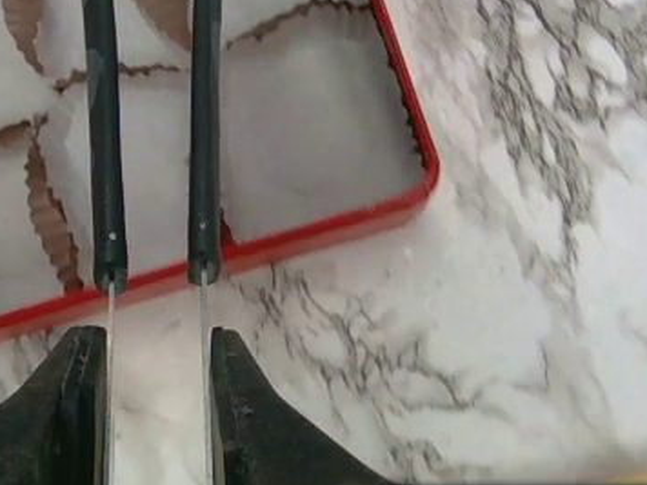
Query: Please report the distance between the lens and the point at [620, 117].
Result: roughly 12.1in
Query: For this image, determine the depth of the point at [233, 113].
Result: roughly 11.8in
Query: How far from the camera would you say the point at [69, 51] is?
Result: roughly 11.9in
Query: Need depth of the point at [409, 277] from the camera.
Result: roughly 12.0in
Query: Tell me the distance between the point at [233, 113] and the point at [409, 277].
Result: roughly 3.6in
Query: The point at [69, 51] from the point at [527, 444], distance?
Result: roughly 9.0in
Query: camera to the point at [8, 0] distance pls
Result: roughly 12.1in
